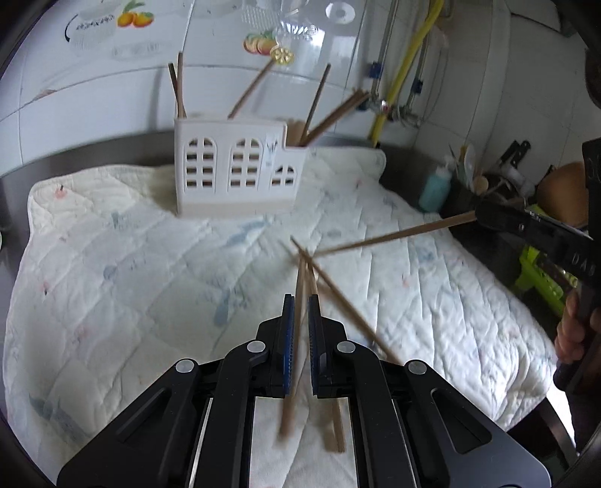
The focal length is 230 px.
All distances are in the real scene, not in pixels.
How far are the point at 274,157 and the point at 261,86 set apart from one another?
0.164m

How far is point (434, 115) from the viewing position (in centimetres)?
53.4

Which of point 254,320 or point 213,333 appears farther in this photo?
point 254,320

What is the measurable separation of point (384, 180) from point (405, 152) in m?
0.116

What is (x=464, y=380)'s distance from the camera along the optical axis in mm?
170

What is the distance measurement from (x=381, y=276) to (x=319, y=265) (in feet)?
0.275

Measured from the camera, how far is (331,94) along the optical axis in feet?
1.337

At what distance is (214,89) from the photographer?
11.81 inches

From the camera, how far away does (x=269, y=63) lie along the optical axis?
31.0 centimetres

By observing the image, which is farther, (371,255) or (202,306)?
(371,255)

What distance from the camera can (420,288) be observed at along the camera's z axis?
0.281 m

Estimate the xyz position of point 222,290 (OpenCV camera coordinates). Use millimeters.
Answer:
(-81, 48, 220)

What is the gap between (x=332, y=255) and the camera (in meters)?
0.305

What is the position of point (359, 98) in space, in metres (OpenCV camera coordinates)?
(0.078, -0.196, 0.264)

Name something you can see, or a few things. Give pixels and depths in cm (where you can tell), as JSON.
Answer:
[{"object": "wooden chopstick", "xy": [296, 319]}, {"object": "dark utensil pot", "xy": [473, 195], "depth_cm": 43.6}, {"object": "quilted mat", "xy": [113, 271], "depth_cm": 19.6}, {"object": "white utensil holder", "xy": [236, 168], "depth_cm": 29.0}]

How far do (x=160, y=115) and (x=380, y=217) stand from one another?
1.430 feet

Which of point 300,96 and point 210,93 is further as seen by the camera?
point 300,96

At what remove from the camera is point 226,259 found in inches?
10.13
